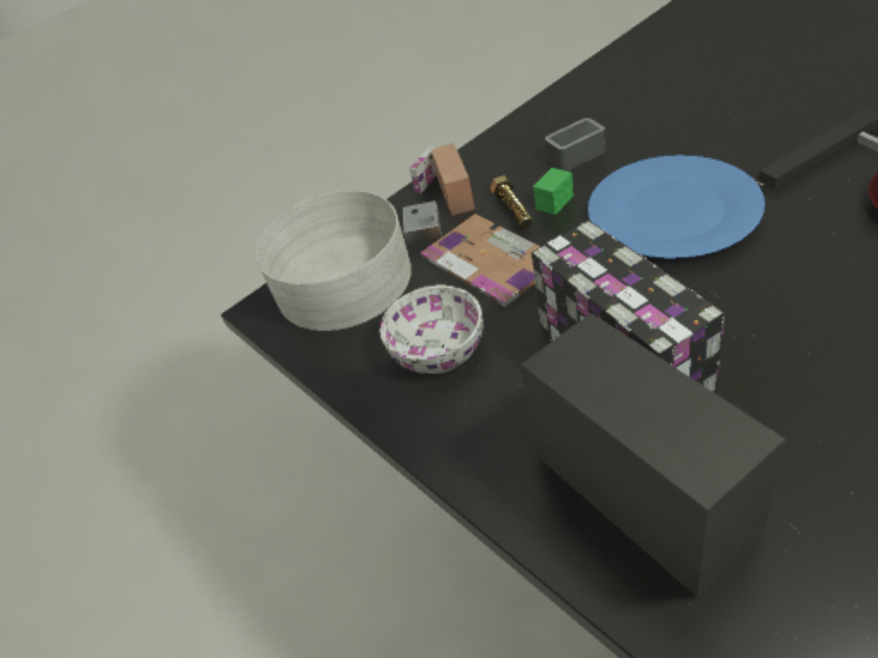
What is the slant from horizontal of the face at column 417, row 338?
2°
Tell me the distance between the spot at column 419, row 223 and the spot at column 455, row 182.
3.4 in
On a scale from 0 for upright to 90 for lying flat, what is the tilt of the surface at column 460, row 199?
0°
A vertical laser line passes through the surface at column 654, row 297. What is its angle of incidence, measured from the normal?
0°
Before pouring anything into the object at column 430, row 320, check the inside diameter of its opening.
5.0 in
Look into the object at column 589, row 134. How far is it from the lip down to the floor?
1.5 in
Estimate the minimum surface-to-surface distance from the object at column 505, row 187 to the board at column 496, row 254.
0.6 in
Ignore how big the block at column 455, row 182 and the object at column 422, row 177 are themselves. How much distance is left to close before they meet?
0.4 in
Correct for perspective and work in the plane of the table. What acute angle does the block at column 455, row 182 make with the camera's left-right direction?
79°
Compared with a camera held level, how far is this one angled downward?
44°
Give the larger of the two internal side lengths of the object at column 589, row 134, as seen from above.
3.0 in
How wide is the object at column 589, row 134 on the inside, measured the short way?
1.6 in
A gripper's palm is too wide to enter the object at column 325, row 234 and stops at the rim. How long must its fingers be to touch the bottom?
3.5 in
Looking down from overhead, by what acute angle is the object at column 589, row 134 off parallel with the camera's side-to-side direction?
28°
